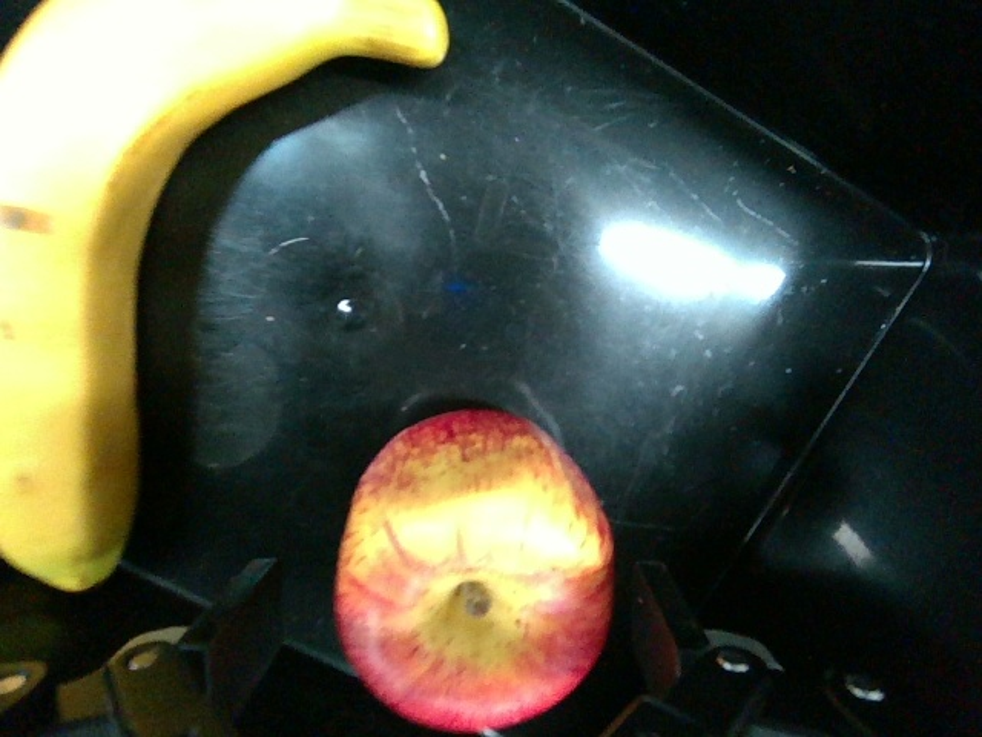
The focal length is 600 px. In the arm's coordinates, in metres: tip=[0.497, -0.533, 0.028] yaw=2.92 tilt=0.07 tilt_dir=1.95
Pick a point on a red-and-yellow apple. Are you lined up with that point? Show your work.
Red-and-yellow apple: pixel (471, 578)
Going straight down, the gripper lands at: (458, 600)
Error right in the image ≈ 0.004 m
Error up in the image ≈ 0.026 m
Image right, in the arm's axes = (cos(yaw), sin(yaw)) = (cos(2.92), sin(2.92)) = (-0.976, 0.220)
Image up, in the arm's axes = (-sin(yaw), cos(yaw)) = (-0.220, -0.976)
Move = error right × image right + error up × image up = 0.004 × (-0.976, 0.220) + 0.026 × (-0.220, -0.976) = (-0.010, -0.024) m
Target = tip + move = (0.497, -0.533) + (-0.010, -0.024) = (0.487, -0.557) m
Length of the move = √((-0.010)² + (-0.024)²) = 0.026 m
Lined up (within 0.02 m)? 0.026 ≥ 0.02, so no
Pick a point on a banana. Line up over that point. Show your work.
Banana: pixel (77, 307)
Going straight down, the gripper lands at: (458, 600)
Error right in the image ≈ -0.090 m
Error up in the image ≈ 0.083 m
Image right, in the arm's axes = (cos(yaw), sin(yaw)) = (cos(2.92), sin(2.92)) = (-0.976, 0.220)
Image up, in the arm's axes = (-sin(yaw), cos(yaw)) = (-0.220, -0.976)
Move = error right × image right + error up × image up = -0.090 × (-0.976, 0.220) + 0.083 × (-0.220, -0.976) = (0.070, -0.101) m
Target = tip + move = (0.497, -0.533) + (0.070, -0.101) = (0.567, -0.634) m
Length of the move = √(0.070² + (-0.101)²) = 0.123 m
Lined up before the move (within 0.02 m)? 0.123 ≥ 0.02, so no
